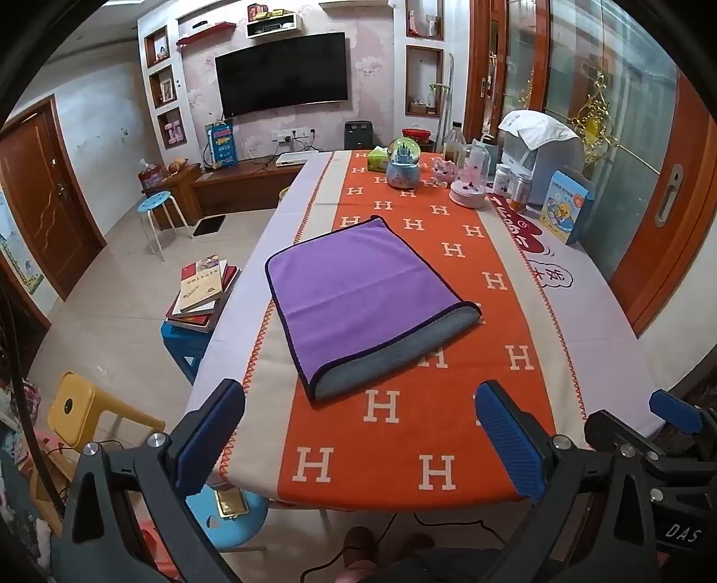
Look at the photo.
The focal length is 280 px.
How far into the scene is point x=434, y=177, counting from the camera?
Roughly 0.784 metres.

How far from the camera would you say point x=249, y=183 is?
Roughly 2.029 metres.

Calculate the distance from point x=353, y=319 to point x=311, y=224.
Roughly 0.316 metres.

